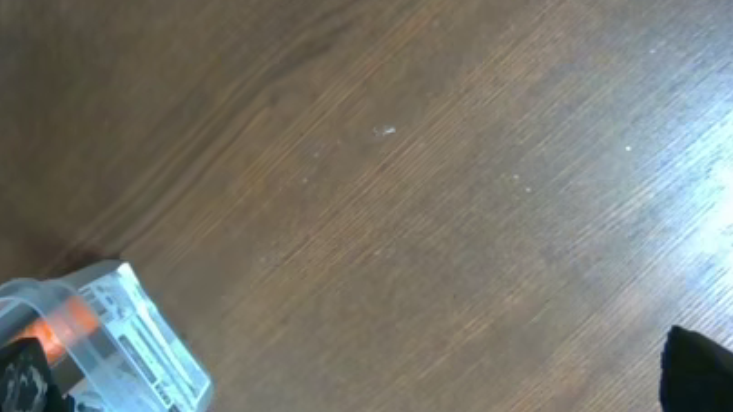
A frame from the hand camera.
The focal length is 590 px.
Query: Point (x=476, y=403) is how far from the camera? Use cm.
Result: approximately 37 cm
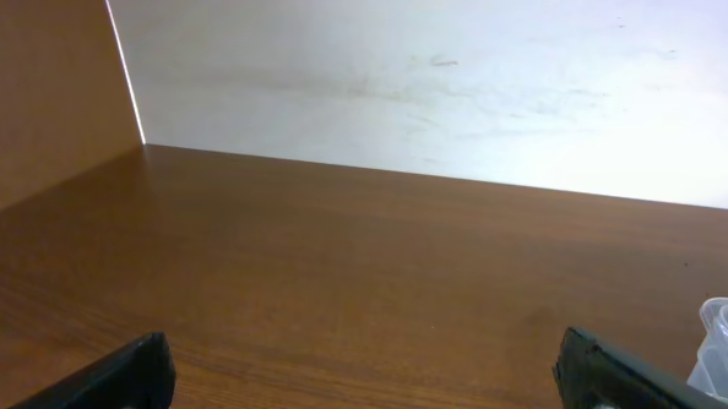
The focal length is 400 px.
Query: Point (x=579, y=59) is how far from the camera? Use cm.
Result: approximately 51 cm
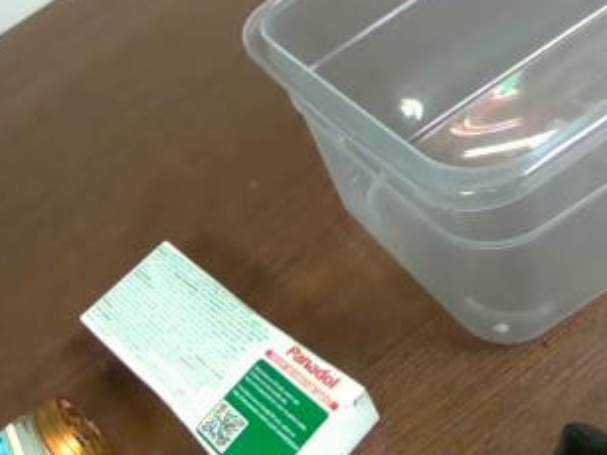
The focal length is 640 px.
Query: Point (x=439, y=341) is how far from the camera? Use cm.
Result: approximately 24 cm
